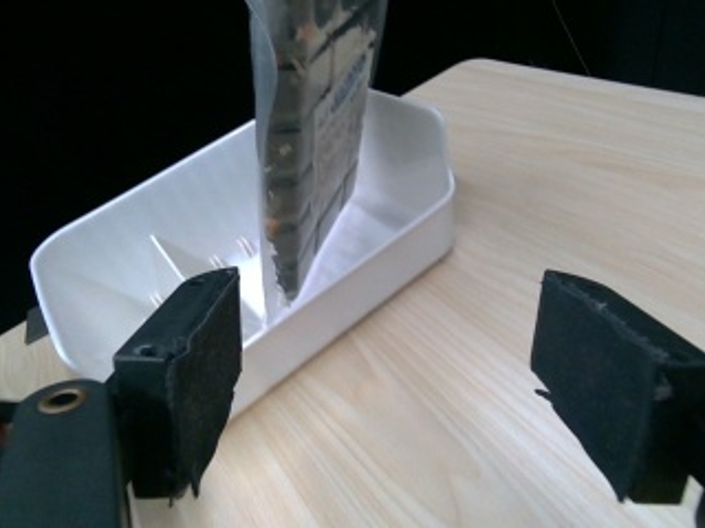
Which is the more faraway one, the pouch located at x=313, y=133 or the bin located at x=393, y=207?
the bin
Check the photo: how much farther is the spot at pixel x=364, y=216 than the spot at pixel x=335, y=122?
approximately 12.7 centimetres
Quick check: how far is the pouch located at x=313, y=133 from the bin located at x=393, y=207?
approximately 15.0 centimetres
